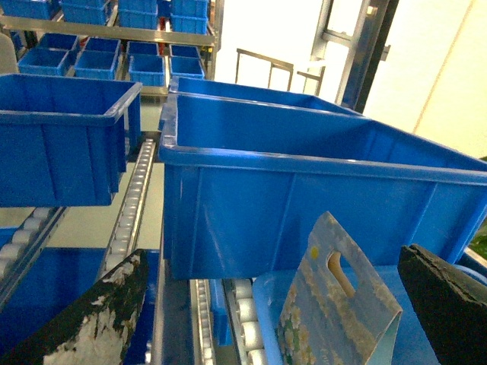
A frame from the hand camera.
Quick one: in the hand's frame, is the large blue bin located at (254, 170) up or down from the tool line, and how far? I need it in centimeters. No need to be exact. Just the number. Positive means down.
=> 7
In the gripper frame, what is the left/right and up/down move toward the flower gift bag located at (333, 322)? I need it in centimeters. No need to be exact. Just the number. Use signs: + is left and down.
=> (-6, 14)
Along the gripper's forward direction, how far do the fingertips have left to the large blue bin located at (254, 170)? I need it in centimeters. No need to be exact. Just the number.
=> 20
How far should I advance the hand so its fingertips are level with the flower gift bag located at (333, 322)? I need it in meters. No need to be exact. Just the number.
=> 0.07
